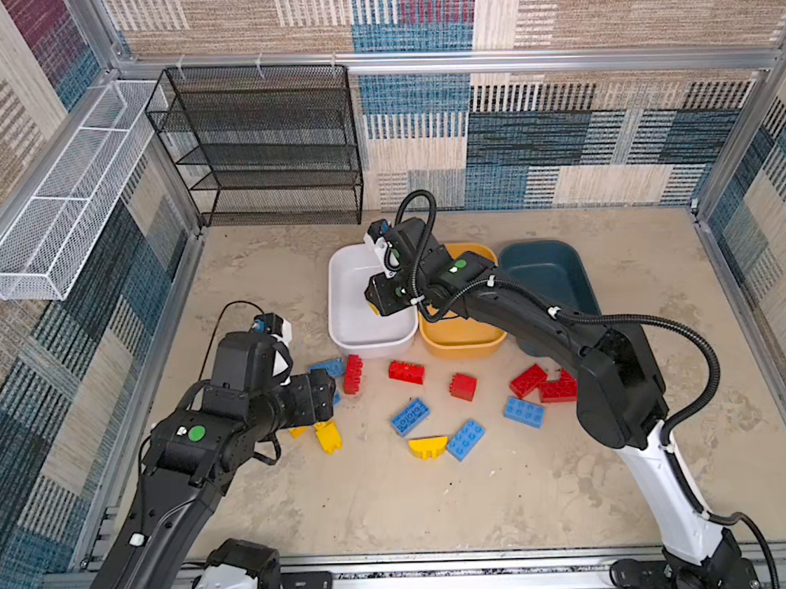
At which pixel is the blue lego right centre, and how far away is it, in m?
(521, 411), 0.913 m
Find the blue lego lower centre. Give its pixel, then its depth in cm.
(469, 435), 88.7 cm
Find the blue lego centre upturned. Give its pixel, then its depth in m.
(412, 415), 0.908 m
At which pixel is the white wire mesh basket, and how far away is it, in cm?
(120, 123), 91.2 cm
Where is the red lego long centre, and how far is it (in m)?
(397, 370), 0.952 m
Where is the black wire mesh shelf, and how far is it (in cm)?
(252, 144), 112.2 cm
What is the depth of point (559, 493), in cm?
84.3
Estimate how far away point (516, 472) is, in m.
0.868
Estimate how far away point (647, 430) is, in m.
0.610
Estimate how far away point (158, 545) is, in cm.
44.9
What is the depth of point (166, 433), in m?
0.505
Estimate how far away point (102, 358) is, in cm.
91.7
